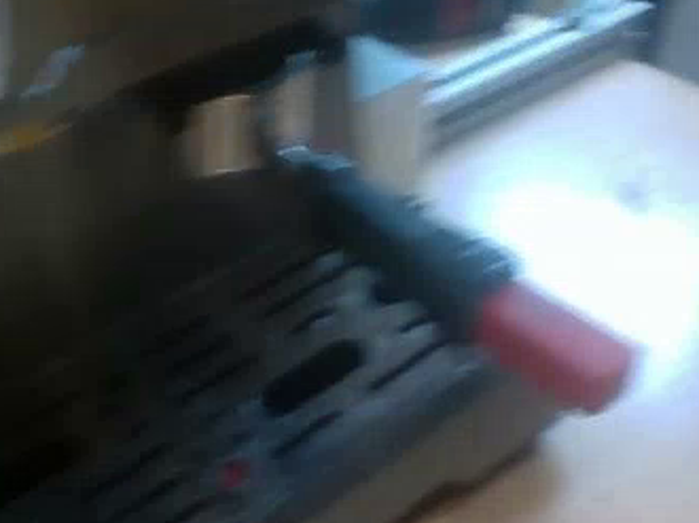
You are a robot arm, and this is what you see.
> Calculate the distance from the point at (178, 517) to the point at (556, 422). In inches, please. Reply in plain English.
The point at (178, 517) and the point at (556, 422) are 7.2 in apart.
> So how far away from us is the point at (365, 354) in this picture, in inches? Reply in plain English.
The depth of the point at (365, 354) is 19.8 in.
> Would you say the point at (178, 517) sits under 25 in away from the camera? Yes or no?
Yes
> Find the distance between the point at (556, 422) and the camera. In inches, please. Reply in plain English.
Measured from the camera, the point at (556, 422) is 21.3 in away.
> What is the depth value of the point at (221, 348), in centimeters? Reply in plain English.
From the lens, the point at (221, 348) is about 50.5 cm away.
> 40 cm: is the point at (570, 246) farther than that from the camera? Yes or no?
Yes
